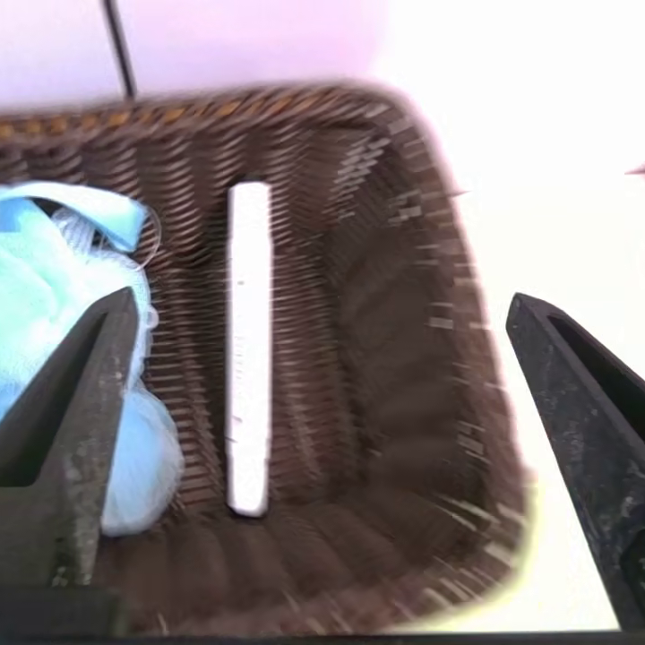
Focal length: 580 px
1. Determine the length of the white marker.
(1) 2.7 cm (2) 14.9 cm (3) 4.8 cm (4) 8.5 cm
(2)
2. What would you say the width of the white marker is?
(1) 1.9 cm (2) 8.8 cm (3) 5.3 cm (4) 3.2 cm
(1)
